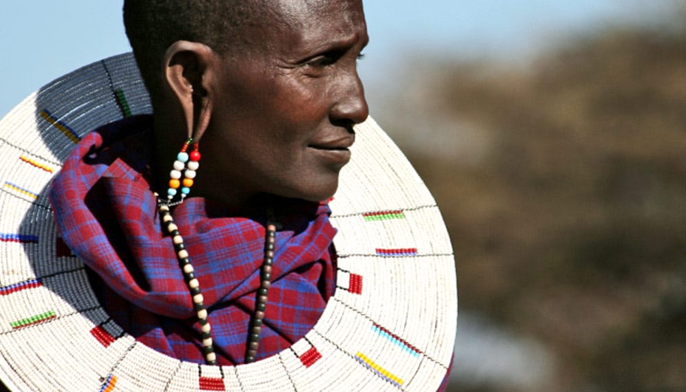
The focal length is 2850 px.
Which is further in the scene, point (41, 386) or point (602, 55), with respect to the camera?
point (602, 55)

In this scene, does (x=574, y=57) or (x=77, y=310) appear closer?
(x=77, y=310)

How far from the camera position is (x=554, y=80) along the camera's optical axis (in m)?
38.1

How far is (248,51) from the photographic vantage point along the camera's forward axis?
547 centimetres

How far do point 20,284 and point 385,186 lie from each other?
117 cm

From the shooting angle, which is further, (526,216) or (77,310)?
(526,216)

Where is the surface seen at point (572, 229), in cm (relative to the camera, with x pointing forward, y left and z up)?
(3672, -297, -43)

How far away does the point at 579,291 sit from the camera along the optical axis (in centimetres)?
3663

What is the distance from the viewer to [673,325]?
3671cm

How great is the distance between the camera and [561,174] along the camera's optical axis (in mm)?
37154

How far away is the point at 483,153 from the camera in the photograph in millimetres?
36353

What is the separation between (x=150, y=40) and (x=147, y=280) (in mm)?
494

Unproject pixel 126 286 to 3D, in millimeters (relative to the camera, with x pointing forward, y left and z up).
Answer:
(5456, 415, -174)

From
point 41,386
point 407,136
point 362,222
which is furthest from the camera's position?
point 407,136

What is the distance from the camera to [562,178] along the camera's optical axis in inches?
1460

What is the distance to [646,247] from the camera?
36801mm

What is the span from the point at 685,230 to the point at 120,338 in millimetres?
32016

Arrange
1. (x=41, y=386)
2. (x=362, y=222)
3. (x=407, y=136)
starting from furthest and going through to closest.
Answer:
(x=407, y=136)
(x=362, y=222)
(x=41, y=386)

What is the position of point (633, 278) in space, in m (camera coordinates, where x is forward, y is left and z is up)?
(36.59, -3.74, -1.06)

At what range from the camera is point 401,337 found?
6.05 metres

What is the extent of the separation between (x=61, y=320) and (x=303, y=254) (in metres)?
0.55

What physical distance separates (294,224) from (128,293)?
608 mm

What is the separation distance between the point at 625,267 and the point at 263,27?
3109 cm
